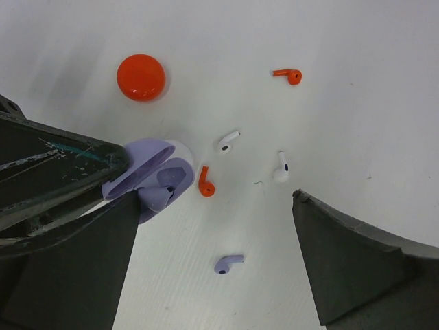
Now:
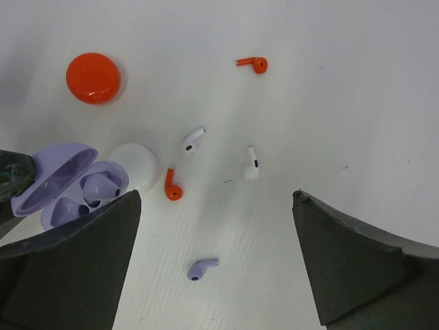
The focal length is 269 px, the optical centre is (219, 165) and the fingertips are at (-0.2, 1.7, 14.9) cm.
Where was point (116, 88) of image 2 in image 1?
[161, 88]
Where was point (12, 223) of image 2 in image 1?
[90, 206]
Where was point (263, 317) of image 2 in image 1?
[282, 315]
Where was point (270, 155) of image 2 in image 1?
[299, 160]
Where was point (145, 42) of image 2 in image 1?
[190, 48]
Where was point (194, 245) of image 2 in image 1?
[222, 240]
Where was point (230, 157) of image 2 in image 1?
[261, 159]
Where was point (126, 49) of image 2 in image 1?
[172, 53]
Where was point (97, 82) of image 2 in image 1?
[143, 82]
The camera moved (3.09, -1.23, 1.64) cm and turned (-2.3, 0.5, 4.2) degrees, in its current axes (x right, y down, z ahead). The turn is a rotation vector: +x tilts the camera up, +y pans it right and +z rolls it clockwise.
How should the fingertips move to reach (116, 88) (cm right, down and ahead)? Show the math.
Same point in image 1: (161, 88)
Lens distortion: small
Without the rotation = (161, 88) rotated by (2.3, -0.5, -4.2) degrees = (152, 81)
Disparity in x = 152 - 116 = 36 px
Pixels from centre = 152 - 219 = -67 px
Depth = (focal length × move right - pixels from centre × move ahead) / disparity = (269 × 3.09 - (-67) × 1.64) / 36 = (831.21 - (-109.88)) / 36 = 941.09 / 36 = 26.1 cm
Right of the camera = (x - centre x) × depth / focal length = (116 - 219) × 26.1 / 269 = -10.0 cm
Down from the camera = (y - centre y) × depth / focal length = (88 - 165) × 26.1 / 269 = -7.5 cm
Offset = (right, down, depth) - fingertips = (-10.0, -7.5, 26.1) - (-0.2, 1.7, 14.9) = (-9.8, -9.2, 11.2) cm
Is that point where the fingertips would close? no
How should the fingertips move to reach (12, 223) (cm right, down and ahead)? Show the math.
Same point in image 1: (90, 206)
Lens distortion: small
Without the rotation = (90, 206) rotated by (2.3, -0.5, -4.2) degrees = (91, 205)
Disparity in x = 91 - 12 = 79 px
Pixels from centre = 91 - 219 = -128 px
Depth = (focal length × move right - pixels from centre × move ahead) / disparity = (269 × 3.09 - (-128) × 1.64) / 79 = (831.21 - (-209.92)) / 79 = 1041.13 / 79 = 13.2 cm
Right of the camera = (x - centre x) × depth / focal length = (12 - 219) × 13.2 / 269 = -10.2 cm
Down from the camera = (y - centre y) × depth / focal length = (223 - 165) × 13.2 / 269 = 2.8 cm
Offset = (right, down, depth) - fingertips = (-10.2, 2.8, 13.2) - (-0.2, 1.7, 14.9) = (-10.0, 1.1, -1.7) cm
Is that point where the fingertips would close? no
